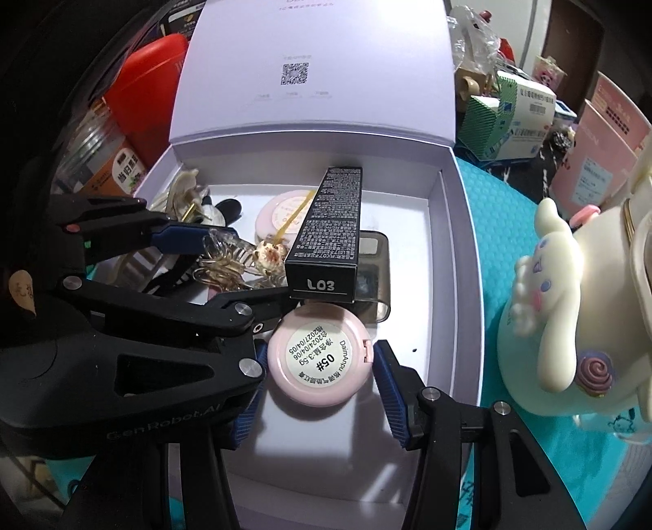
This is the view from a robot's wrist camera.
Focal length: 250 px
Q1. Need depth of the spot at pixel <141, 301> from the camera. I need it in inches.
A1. 2.4 in.

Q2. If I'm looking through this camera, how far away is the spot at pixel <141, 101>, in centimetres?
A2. 13.6 cm.

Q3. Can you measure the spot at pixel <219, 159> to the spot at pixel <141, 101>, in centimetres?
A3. 10.5 cm.

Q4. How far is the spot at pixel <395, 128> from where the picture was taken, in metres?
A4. 0.134 m.

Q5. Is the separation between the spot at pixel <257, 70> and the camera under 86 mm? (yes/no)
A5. No.

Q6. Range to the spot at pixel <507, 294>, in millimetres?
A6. 145 mm.

